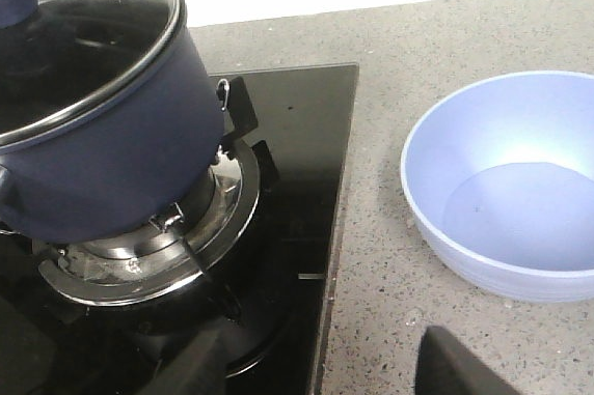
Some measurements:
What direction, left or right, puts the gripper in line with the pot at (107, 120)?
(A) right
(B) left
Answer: (B) left
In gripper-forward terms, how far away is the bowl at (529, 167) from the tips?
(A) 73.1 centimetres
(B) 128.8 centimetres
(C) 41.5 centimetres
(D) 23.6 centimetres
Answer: (D) 23.6 centimetres
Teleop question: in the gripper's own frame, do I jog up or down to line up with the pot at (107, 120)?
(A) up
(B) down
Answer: (A) up
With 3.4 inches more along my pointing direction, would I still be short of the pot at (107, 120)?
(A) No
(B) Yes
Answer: (B) Yes
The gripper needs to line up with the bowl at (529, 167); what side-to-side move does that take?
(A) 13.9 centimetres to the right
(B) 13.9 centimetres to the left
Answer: (A) 13.9 centimetres to the right
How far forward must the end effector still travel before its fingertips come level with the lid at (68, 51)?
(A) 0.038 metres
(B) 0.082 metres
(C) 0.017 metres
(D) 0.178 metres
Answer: (D) 0.178 metres
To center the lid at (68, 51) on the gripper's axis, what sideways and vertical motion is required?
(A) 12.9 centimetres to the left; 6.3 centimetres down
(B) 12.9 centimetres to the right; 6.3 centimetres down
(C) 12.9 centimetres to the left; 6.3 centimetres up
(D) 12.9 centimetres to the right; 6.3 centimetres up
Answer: (C) 12.9 centimetres to the left; 6.3 centimetres up
